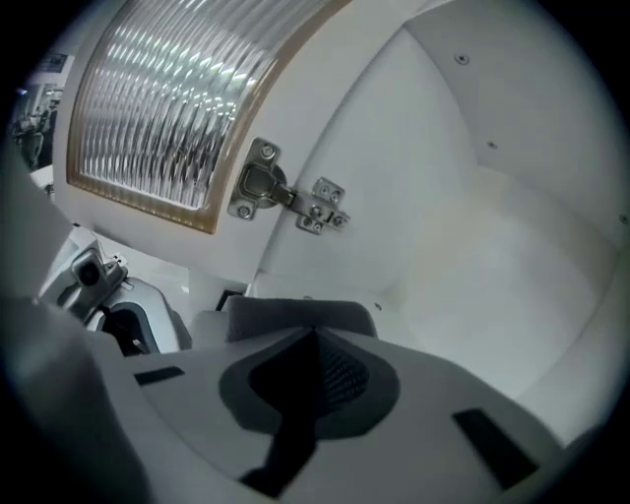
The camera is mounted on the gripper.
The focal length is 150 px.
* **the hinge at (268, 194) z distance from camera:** 10.6 centimetres
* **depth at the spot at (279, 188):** 10.4 centimetres
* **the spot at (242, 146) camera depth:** 8.3 centimetres
